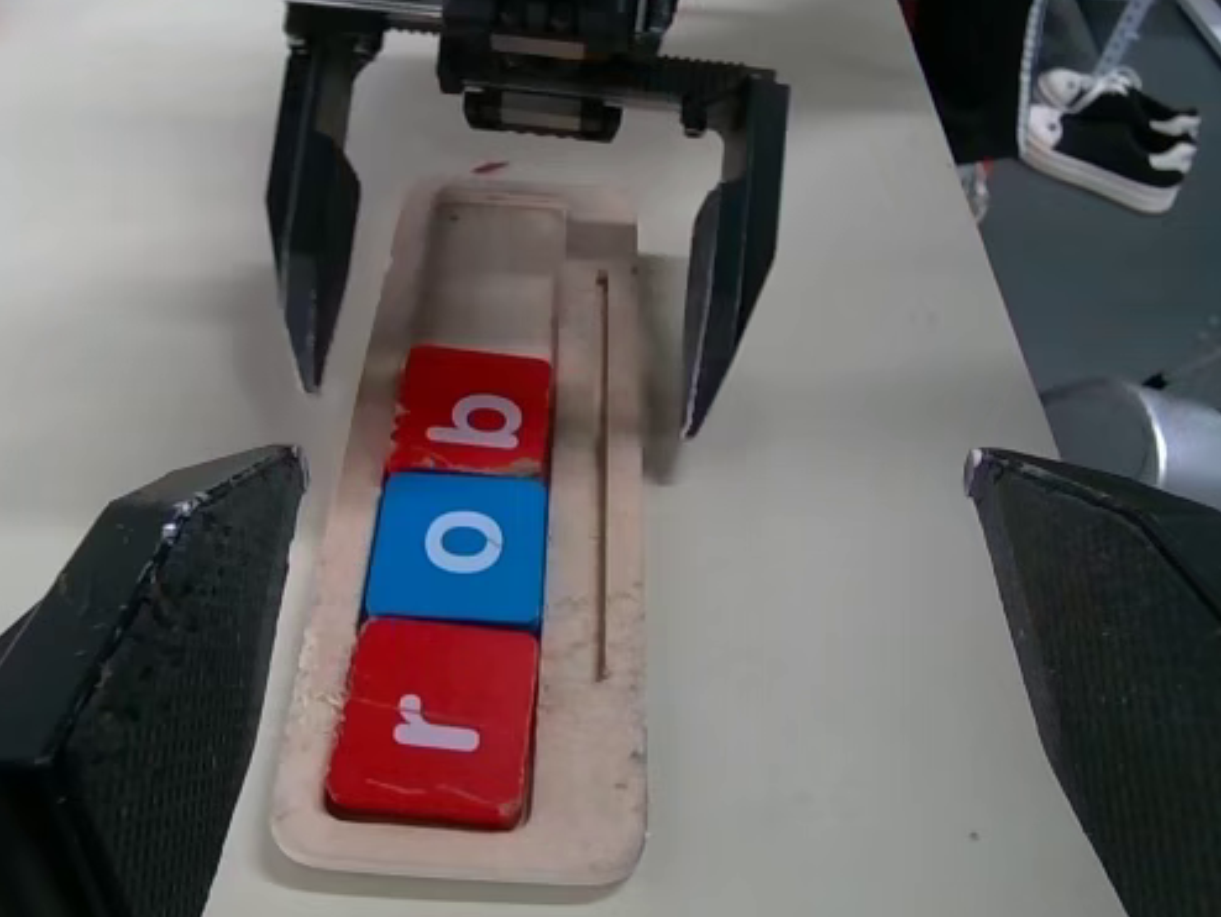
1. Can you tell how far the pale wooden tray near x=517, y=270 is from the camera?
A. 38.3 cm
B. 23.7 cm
B
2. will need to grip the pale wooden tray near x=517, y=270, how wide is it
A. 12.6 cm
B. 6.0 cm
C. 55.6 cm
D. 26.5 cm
B
